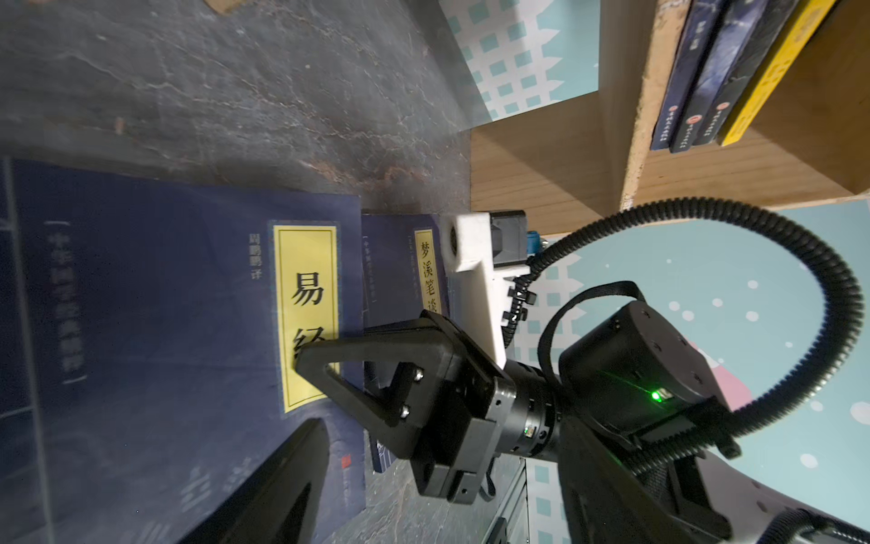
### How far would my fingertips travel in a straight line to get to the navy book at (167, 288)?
The fingertips are 0.116 m from the navy book at (167, 288).

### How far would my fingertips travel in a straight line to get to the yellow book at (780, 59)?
The fingertips are 0.251 m from the yellow book at (780, 59).

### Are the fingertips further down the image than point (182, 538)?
No.

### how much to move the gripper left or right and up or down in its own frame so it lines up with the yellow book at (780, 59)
To line the gripper up with the yellow book at (780, 59) in its own frame, it should move 0.187 m right and 0.106 m up.

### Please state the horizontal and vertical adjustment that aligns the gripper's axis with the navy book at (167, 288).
The sideways and vertical offset from the gripper's axis to the navy book at (167, 288) is 0.105 m left and 0.027 m up.

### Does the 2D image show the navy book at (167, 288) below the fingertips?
No.

